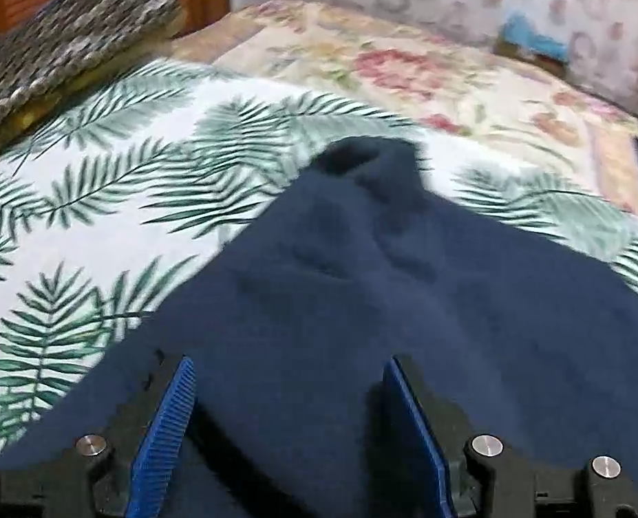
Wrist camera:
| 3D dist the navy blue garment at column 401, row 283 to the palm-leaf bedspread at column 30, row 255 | 18.7 centimetres |
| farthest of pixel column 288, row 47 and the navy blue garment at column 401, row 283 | pixel column 288, row 47 |
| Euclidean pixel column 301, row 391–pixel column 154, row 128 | 22.4 centimetres |
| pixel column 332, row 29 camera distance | 117.8 centimetres |
